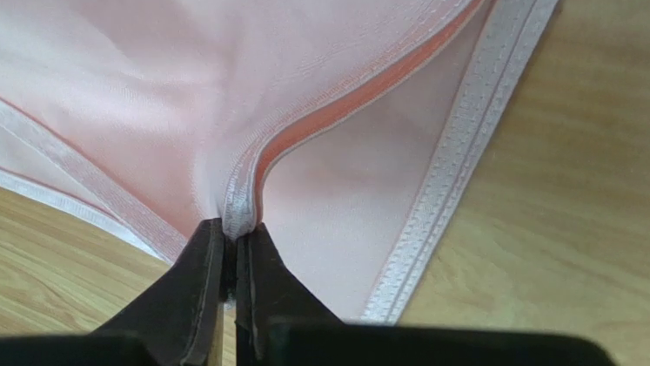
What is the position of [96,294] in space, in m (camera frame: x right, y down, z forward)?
(-0.108, 0.053, 0.254)

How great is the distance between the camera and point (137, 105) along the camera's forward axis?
0.620 ft

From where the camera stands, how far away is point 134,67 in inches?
7.11

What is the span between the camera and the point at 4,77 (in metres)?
0.199

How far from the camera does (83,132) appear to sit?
20.2 centimetres

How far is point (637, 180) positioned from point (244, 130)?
0.349ft

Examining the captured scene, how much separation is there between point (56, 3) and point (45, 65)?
0.026 metres

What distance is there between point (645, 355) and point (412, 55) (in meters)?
0.108

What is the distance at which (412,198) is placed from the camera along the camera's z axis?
17.5 centimetres

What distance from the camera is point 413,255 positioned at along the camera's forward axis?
0.185 meters

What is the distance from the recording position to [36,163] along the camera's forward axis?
0.222 metres

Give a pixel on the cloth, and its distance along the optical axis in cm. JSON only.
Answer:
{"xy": [71, 13], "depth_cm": 17.6}

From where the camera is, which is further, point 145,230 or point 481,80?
point 145,230

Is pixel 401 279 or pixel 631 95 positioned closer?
pixel 631 95

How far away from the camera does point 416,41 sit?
151 mm

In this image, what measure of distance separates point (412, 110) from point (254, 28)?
51mm

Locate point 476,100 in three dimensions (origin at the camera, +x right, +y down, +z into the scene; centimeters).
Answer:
(3.9, -2.2, 15.5)

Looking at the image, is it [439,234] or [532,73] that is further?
[439,234]
